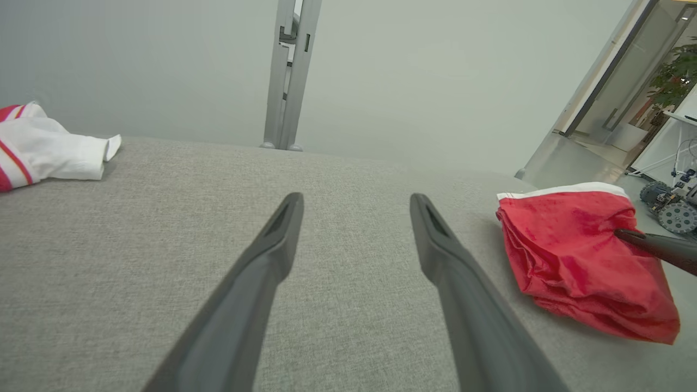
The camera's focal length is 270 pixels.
In terms of distance from the camera, does the spot at pixel (442, 173) exceed the spot at pixel (486, 121)?
=> no
Determine the distance from the spot at pixel (611, 144) to the spot at pixel (242, 219). Answer in a sentence.
=> As the crow flies, the spot at pixel (611, 144) to the spot at pixel (242, 219) is 494.4 centimetres.
How far from the spot at pixel (554, 36) is the spot at pixel (486, 121)? Answer in a sentence.
=> The straight-line distance between the spot at pixel (486, 121) and the spot at pixel (554, 36) is 29.6 centimetres.
the spot at pixel (611, 144) further than 600 centimetres from cam
=> no
Tell me which of the spot at pixel (377, 301) and the spot at pixel (372, 147) sits nearer to the lens. Answer in a sentence.
=> In the depth comparison of the spot at pixel (377, 301) and the spot at pixel (372, 147), the closer one is the spot at pixel (377, 301).
